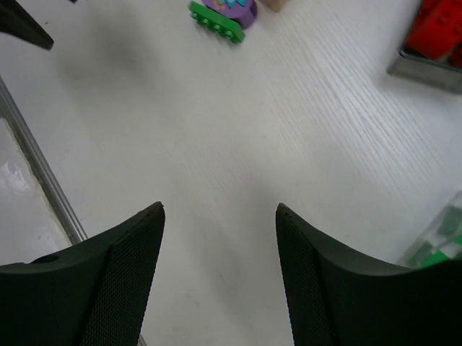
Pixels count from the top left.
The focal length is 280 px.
The gripper backs away from the purple lego at column 242, row 11 by moving to the left.
Best lateral move for the gripper to clear the green lego at column 209, row 18: right.
